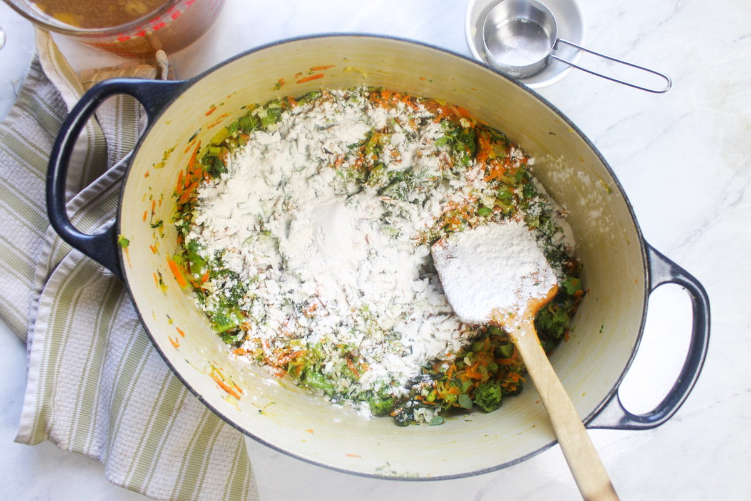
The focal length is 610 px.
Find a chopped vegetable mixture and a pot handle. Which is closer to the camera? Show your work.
Chopped vegetable mixture: pixel (402, 214), depth ≈ 41.5 cm
Pot handle: pixel (64, 150), depth ≈ 33.3 cm
Depths: 33.3 < 41.5
Closer: pot handle
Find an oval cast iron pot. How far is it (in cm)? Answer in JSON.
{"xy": [300, 409], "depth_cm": 41.9}
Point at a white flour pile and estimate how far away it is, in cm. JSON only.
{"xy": [338, 240], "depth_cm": 40.8}
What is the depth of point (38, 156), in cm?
43.4
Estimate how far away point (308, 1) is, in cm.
44.5
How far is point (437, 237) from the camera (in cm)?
41.8
